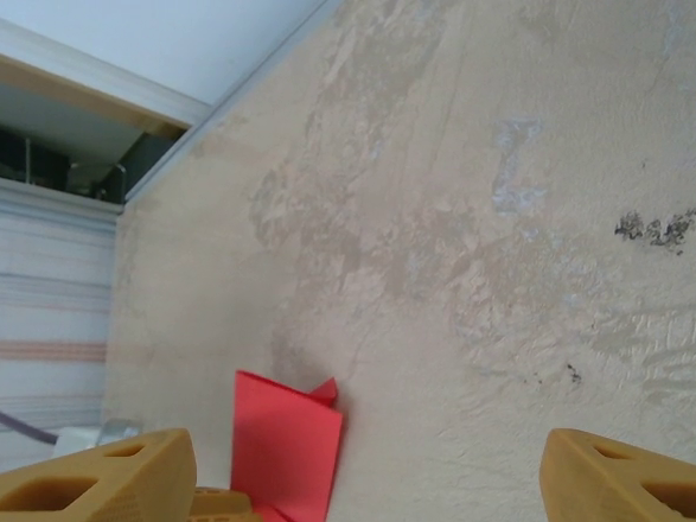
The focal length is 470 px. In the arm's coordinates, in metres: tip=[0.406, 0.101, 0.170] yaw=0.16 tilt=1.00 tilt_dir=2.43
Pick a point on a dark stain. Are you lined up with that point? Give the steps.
Dark stain: pixel (655, 229)
Spot straight below the gripper: (627, 421)
Offset right in the image: about 0.021 m
Offset up in the image: about 0.082 m
Image right, in the arm's axes = (cos(yaw), sin(yaw)) = (cos(0.16), sin(0.16)) = (0.987, 0.159)
Image up, in the arm's axes = (-sin(yaw), cos(yaw)) = (-0.159, 0.987)
Move = offset right * image right + offset up * image up = 0.021 * (0.987, 0.159) + 0.082 * (-0.159, 0.987) = (0.008, 0.084) m
New position = tip + move = (0.406, 0.101) + (0.008, 0.084) = (0.414, 0.185) m
Distance to move = sqrt(0.008^2 + 0.084^2) = 0.084 m
Lined up (within 0.02 m)? 0.084 >= 0.02, so no
